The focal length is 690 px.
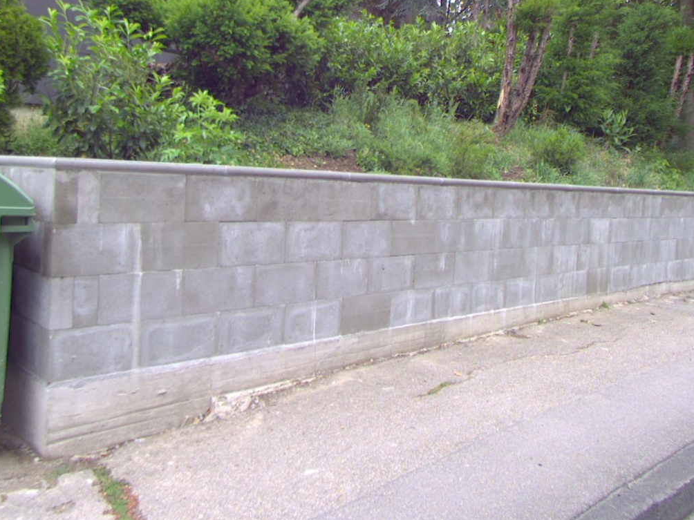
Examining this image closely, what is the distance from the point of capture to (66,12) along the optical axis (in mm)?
4775

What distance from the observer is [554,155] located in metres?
9.52

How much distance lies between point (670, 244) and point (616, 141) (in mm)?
5346

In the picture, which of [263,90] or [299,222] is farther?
[263,90]

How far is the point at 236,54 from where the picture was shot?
19.9 feet

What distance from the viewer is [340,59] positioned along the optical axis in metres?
9.23

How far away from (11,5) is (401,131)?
441cm

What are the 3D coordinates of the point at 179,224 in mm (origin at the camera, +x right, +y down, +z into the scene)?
(-916, -187, 3693)

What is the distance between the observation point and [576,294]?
6.94m

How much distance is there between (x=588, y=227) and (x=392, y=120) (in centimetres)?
271

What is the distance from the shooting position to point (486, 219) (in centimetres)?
573

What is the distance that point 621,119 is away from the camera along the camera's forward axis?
43.0ft

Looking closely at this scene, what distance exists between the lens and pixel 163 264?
366 cm

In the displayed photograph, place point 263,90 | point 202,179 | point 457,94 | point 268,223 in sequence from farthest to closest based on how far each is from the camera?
1. point 457,94
2. point 263,90
3. point 268,223
4. point 202,179

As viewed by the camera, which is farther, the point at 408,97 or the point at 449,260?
the point at 408,97

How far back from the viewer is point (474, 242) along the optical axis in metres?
5.67

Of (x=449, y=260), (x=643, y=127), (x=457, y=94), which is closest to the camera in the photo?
(x=449, y=260)

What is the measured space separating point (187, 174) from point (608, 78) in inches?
511

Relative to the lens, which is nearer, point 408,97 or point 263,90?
point 263,90

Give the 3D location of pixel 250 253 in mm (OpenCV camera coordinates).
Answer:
(-575, -41, 4066)

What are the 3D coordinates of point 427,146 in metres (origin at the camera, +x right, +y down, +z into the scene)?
(0.89, -1.23, 7.66)

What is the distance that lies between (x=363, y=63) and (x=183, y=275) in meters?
6.90

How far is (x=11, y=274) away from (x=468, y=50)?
10049 millimetres
